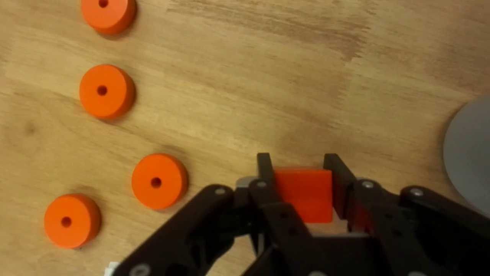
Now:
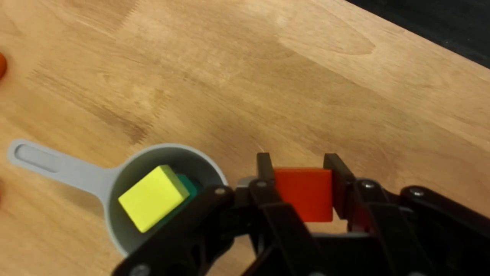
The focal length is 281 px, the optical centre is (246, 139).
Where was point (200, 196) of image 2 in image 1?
on the gripper
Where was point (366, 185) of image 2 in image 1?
on the gripper
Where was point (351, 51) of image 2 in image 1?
out of view
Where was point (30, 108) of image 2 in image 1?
[187, 49]
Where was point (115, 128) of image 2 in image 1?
[315, 45]
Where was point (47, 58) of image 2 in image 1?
out of view
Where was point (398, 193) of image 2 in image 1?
on the gripper
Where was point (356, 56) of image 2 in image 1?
out of view
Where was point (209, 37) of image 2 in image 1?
out of view
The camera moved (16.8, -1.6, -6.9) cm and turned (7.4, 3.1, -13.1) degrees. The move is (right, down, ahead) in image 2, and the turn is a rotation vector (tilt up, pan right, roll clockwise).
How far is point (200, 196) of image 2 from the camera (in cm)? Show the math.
Same point in image 1: it moves with the camera, so can't triangulate
Depth: about 11.6 cm
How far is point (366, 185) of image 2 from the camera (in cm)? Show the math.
Same point in image 1: it moves with the camera, so can't triangulate
Depth: about 12.5 cm
